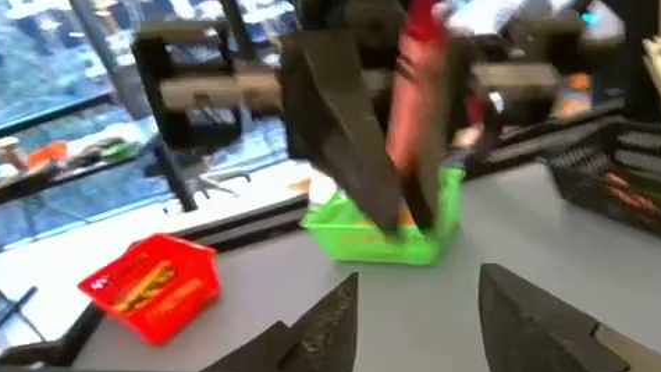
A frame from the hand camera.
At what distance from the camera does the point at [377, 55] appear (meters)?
0.19m.

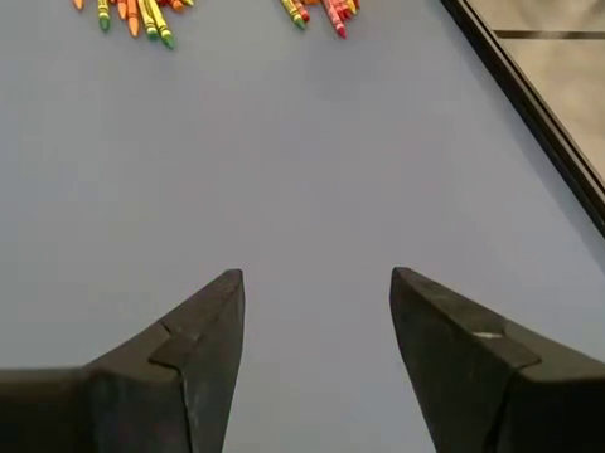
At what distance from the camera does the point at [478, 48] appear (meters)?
0.49m.

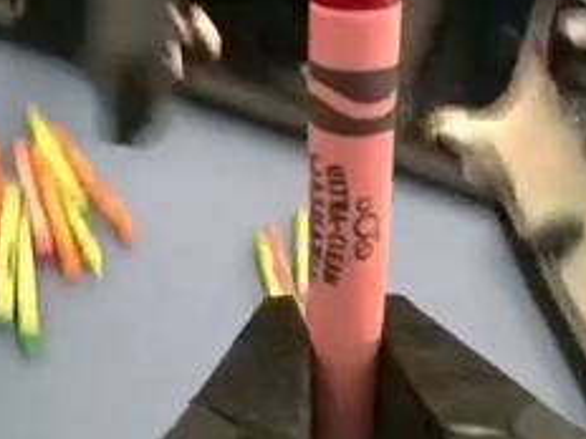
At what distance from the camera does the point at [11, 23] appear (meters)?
0.52m.

